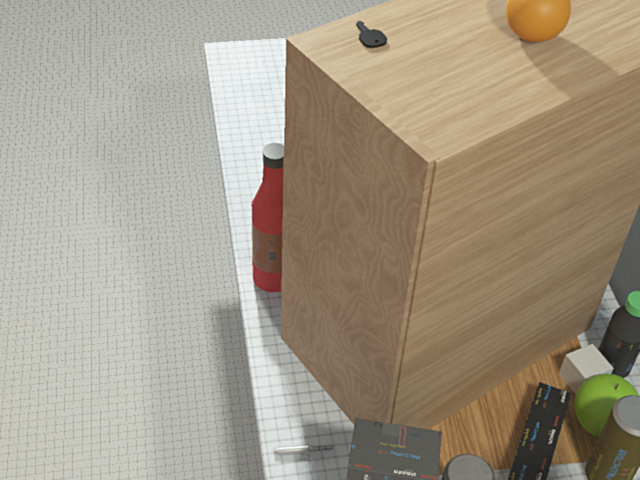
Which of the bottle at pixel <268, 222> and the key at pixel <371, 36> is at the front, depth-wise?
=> the key
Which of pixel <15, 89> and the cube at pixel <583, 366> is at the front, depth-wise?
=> the cube at pixel <583, 366>
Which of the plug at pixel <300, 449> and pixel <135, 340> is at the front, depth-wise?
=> the plug at pixel <300, 449>
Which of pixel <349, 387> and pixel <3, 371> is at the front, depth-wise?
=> pixel <349, 387>
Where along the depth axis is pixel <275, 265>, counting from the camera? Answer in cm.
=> 126.3 cm
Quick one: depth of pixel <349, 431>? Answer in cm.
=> 115.4 cm
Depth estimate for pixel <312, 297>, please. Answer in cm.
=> 110.9 cm
